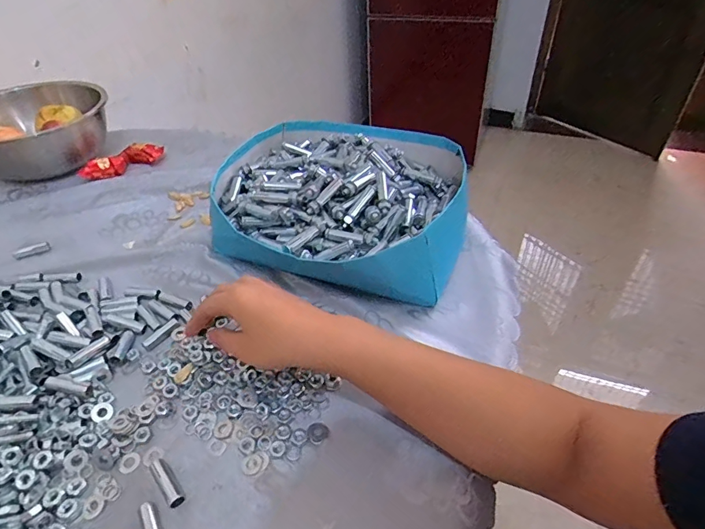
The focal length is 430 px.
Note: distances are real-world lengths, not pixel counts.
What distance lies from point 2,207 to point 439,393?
26.81 inches

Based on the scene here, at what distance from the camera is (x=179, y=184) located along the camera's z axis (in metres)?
0.66

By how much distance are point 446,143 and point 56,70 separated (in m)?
0.78

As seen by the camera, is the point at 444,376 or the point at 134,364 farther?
the point at 134,364

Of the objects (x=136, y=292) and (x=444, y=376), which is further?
(x=136, y=292)

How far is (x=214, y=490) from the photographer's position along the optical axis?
0.33 metres

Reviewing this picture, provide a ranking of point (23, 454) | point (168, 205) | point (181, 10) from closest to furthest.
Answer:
1. point (23, 454)
2. point (168, 205)
3. point (181, 10)

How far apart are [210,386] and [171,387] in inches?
1.34

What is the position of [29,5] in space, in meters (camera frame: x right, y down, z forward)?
(-0.579, -0.464, 0.775)

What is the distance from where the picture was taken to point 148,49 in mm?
1011

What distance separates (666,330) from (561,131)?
1414mm

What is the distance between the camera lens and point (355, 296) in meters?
0.46

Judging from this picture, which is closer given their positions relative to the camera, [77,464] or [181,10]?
[77,464]

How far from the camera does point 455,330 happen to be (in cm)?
43.5

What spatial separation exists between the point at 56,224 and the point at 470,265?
0.56 metres

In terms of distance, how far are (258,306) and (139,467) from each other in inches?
6.26

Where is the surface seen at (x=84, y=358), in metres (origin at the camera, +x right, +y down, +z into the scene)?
(-0.254, 0.090, 0.411)

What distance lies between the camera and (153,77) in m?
1.04

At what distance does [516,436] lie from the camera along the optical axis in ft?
1.04

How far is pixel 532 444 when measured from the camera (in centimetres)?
31.4

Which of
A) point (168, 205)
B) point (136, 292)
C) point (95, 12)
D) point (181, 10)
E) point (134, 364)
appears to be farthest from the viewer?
point (181, 10)

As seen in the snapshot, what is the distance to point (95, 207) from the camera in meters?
0.63

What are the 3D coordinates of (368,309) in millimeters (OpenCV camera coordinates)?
(17, 47, 446)
